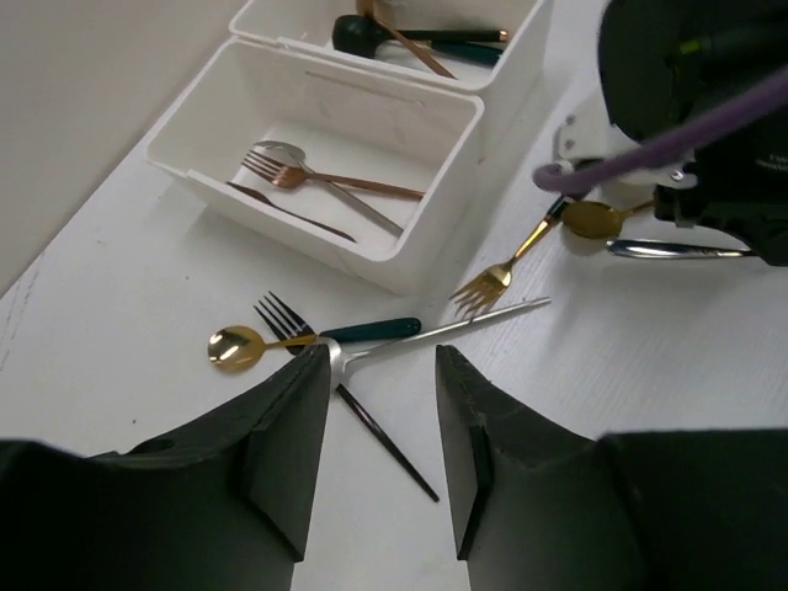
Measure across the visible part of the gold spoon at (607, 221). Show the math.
Real span ≈ 2.6 cm
Opposite edges: (607, 204), (608, 237)
Apparent span = sqrt((608 - 607)^2 + (237 - 204)^2) = 33 px
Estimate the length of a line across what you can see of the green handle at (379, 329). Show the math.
Real span ≈ 8.4 cm
Opposite edges: (320, 335), (421, 326)
Apparent span = sqrt((421 - 320)^2 + (335 - 326)^2) = 101 px
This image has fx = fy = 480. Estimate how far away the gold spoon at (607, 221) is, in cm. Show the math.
Distance from the camera = focal length * real span / apparent span = 480 * 2.6 / 33 = 37.8 cm
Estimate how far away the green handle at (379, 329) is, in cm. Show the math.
Distance from the camera = focal length * real span / apparent span = 480 * 8.4 / 101 = 39.9 cm
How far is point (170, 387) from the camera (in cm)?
42.5
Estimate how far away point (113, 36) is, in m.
0.493
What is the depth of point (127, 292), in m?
0.480
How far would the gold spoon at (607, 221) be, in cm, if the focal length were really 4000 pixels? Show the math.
Distance from the camera = focal length * real span / apparent span = 4000 * 2.6 / 33 = 315.2 cm
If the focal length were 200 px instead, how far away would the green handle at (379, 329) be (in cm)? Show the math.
Distance from the camera = focal length * real span / apparent span = 200 * 8.4 / 101 = 16.6 cm
